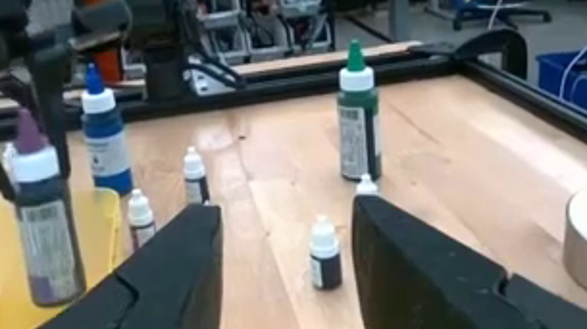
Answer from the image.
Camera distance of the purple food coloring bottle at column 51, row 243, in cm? About 35.8 centimeters from the camera.
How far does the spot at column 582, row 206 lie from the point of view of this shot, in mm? Roughly 417 millimeters.
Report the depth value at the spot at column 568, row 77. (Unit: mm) Somewhere near 2633 millimeters.
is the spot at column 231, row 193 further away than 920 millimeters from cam No.
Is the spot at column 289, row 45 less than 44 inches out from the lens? No.
